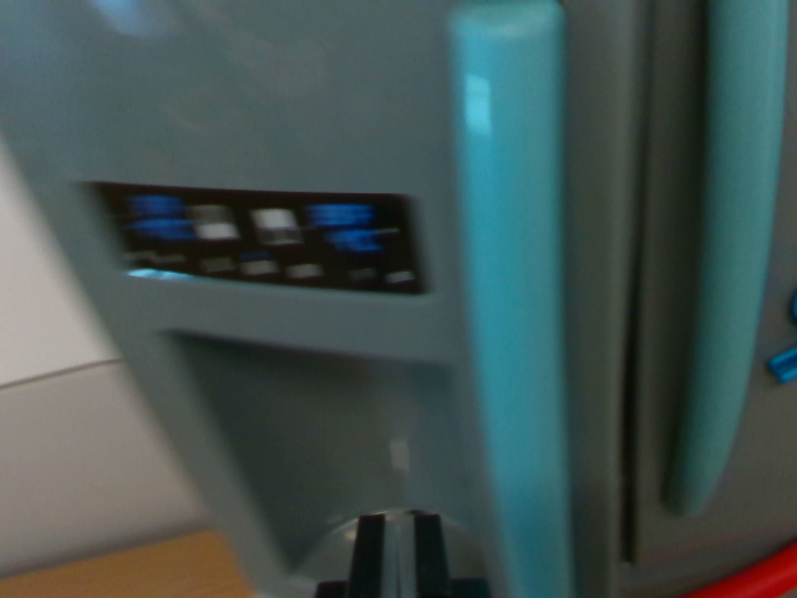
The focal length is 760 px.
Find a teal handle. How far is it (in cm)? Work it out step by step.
Position in the image: (511, 299)
Edges: (466, 300), (562, 298)
Size in the image = sqrt((562 - 466)^2 + (300 - 298)^2) = 96 px
Physical size: about 1.9 cm
Distance = focal length * physical size / size in the image = 760 * 1.9 / 96 = 15.0 cm
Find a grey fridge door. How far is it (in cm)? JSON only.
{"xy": [273, 113], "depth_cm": 15.5}
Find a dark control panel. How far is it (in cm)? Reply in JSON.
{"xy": [260, 236], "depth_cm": 17.9}
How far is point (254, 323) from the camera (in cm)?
20.2
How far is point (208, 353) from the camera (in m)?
0.233
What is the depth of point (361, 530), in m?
0.142
